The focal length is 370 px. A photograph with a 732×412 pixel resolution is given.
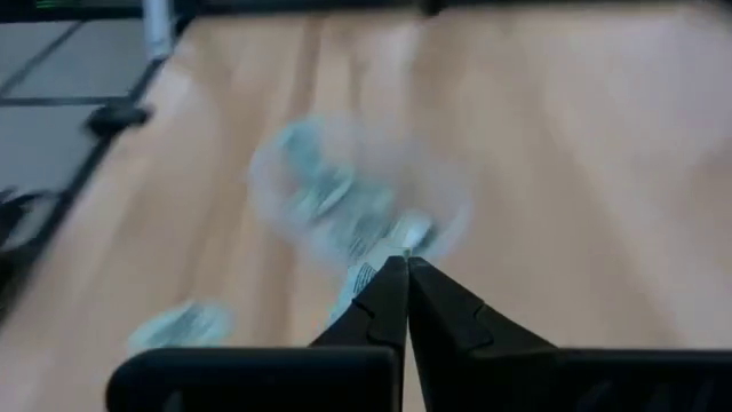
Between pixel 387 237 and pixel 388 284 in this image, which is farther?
pixel 387 237

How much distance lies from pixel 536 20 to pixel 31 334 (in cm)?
57.4

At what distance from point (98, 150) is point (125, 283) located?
15.9cm

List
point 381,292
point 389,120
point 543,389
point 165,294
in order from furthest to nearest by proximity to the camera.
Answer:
1. point 389,120
2. point 165,294
3. point 381,292
4. point 543,389

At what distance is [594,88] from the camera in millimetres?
365

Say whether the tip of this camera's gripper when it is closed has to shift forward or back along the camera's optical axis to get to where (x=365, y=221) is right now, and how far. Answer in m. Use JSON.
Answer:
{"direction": "forward", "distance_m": 0.152}

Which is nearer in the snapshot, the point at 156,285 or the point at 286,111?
the point at 156,285

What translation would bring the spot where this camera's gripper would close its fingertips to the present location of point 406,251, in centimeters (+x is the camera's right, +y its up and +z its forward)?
(1.4, -1.0, 13.7)

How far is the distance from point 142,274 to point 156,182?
0.292 ft

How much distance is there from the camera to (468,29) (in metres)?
0.454

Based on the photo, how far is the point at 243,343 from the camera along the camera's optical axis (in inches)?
8.53

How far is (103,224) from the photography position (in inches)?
10.91

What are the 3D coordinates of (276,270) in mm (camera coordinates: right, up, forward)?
(-62, -41, 247)

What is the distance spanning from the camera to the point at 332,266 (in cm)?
24.8

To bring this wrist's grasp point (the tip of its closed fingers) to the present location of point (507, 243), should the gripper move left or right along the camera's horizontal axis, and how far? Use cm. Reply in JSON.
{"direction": "right", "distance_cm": 8.4}

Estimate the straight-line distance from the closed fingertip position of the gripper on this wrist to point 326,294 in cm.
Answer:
13.6

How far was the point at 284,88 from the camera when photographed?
0.385 metres

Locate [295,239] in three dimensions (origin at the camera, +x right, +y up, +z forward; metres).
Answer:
(-0.052, -0.022, 0.263)

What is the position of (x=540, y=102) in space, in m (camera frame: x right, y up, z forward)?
(0.164, 0.101, 0.353)

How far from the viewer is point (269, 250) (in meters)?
0.258

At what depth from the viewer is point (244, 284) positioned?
242 mm

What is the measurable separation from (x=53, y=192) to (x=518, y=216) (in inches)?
14.32

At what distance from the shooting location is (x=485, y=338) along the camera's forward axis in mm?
61

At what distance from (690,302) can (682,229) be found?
0.059 metres

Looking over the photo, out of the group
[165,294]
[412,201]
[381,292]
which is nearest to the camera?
[381,292]

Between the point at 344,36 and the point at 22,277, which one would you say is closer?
the point at 22,277

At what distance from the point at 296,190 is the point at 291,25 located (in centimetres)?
29.3
